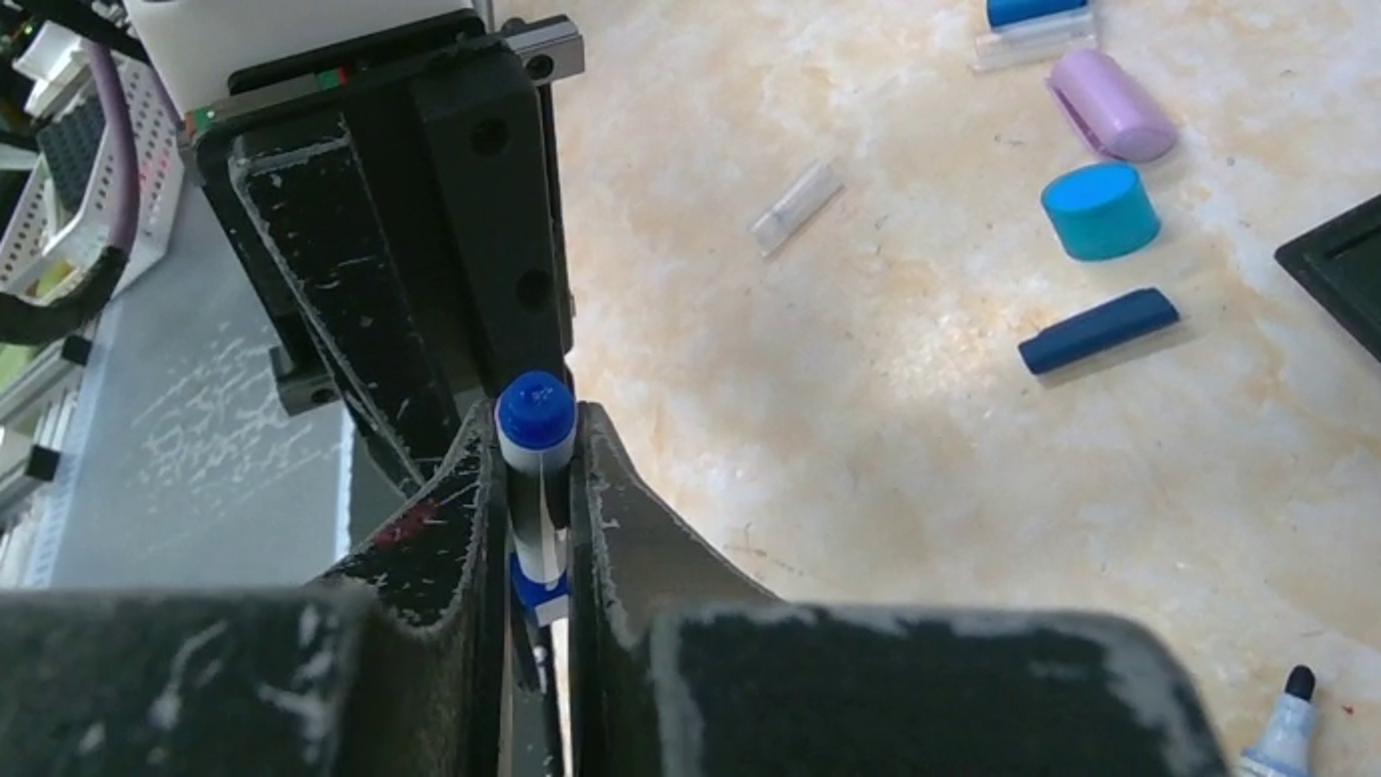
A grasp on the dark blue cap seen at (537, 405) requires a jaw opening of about 1.1 centimetres.
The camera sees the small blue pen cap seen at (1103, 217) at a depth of 25.2 centimetres.
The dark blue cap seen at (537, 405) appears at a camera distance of 12.2 centimetres.
